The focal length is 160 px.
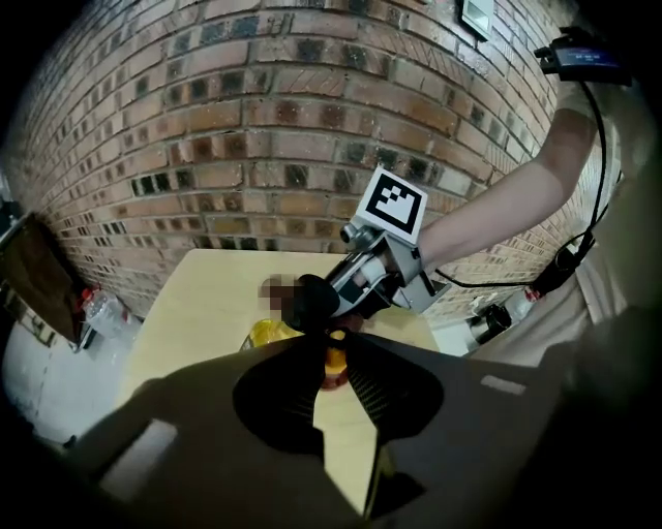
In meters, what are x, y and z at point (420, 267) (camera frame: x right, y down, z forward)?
(0.090, 0.008, 0.148)

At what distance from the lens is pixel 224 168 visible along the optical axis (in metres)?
0.257

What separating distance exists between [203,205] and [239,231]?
112mm

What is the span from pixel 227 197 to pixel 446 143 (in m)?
0.507

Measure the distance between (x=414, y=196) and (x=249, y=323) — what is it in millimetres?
318

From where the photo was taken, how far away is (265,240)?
15.27 inches

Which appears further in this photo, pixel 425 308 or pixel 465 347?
pixel 465 347

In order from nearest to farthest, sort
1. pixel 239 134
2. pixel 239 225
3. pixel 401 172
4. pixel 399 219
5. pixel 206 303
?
pixel 399 219, pixel 239 134, pixel 206 303, pixel 401 172, pixel 239 225

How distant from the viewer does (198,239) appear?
355 mm

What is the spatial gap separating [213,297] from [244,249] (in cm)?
16.4

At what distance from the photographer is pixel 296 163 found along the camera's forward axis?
27.6 cm

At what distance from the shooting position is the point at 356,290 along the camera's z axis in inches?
5.91

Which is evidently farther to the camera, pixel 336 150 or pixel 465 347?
pixel 465 347

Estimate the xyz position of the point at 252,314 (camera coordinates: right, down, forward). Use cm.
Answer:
(-15.1, 10.5, 26.7)

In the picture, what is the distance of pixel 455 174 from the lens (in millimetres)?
302

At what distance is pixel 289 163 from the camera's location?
0.274 meters

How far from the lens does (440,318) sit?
938 millimetres
